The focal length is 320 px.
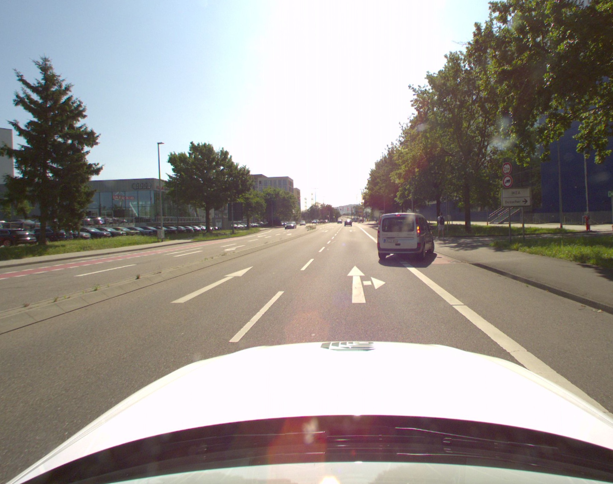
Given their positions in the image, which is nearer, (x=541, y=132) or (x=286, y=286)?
(x=286, y=286)

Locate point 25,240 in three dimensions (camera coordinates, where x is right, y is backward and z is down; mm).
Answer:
(-21583, -27987, -230)

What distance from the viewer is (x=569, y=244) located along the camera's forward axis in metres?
12.3

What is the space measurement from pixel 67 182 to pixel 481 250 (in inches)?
1092

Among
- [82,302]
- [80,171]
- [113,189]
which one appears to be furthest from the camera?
[113,189]

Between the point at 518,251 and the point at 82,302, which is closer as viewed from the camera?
the point at 82,302

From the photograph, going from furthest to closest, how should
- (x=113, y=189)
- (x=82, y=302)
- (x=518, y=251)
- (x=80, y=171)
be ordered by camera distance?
(x=113, y=189) > (x=80, y=171) > (x=518, y=251) > (x=82, y=302)

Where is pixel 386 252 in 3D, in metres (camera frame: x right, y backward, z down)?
(3.02, -11.79, 0.37)

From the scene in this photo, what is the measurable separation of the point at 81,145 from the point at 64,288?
2126cm

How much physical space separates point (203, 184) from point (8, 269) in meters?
31.6

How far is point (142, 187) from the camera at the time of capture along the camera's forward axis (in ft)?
234

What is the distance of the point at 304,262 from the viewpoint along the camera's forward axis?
12084 mm

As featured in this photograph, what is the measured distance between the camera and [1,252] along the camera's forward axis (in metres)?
21.0

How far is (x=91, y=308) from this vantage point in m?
6.41

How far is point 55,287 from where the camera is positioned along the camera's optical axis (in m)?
9.11

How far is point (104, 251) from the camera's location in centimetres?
2591

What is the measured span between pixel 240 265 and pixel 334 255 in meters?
4.24

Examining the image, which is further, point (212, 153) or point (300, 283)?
point (212, 153)

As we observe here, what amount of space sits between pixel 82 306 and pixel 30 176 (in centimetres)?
2334

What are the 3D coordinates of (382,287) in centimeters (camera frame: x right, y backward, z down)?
(176, -722, 100)

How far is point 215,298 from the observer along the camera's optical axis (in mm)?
6821

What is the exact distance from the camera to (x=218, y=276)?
31.0 feet

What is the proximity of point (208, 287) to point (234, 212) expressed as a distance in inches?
1672
